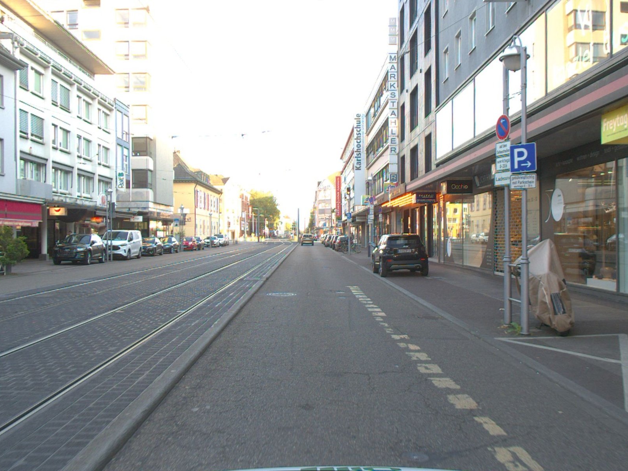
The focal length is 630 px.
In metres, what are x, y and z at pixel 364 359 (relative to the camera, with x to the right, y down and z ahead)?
(0.63, 1.47, 7.89)

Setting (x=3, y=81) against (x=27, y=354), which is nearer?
(x=27, y=354)

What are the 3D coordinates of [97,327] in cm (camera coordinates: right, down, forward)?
(-340, 139, 1000)

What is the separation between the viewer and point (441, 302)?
47.9ft

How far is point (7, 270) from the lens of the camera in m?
26.4

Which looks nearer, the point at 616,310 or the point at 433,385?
the point at 433,385

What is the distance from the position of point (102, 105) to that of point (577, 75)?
44.5 m

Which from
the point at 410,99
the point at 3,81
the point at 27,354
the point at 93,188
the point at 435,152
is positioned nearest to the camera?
the point at 27,354

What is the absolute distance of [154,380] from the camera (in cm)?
624

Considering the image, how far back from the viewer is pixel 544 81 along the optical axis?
18015mm

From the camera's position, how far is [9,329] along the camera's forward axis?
990cm

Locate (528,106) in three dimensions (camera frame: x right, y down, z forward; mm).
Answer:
(5775, -3304, 16977)

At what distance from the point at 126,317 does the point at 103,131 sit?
145 ft

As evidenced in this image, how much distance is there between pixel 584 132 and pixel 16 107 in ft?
104

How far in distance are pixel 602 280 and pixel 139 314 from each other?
10.9m

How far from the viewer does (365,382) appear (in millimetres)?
6670

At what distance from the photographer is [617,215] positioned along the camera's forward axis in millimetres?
13647

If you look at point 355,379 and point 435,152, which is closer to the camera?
point 355,379

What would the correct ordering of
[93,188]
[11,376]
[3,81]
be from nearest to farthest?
1. [11,376]
2. [3,81]
3. [93,188]

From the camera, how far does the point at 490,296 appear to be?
50.5ft

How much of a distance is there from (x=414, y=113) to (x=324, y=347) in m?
33.3

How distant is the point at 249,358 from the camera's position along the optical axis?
7794mm

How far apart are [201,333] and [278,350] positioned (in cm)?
144
